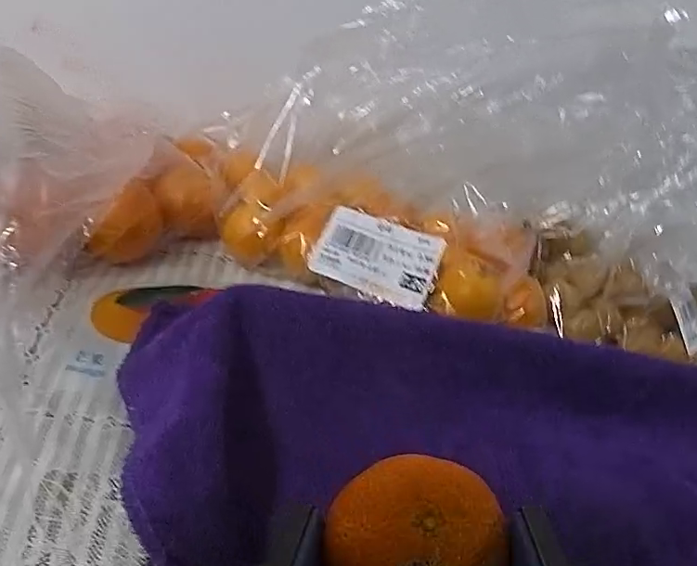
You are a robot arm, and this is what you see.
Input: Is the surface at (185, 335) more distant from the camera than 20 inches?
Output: nope
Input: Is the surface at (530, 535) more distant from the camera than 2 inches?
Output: yep
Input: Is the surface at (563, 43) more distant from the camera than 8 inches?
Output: yep
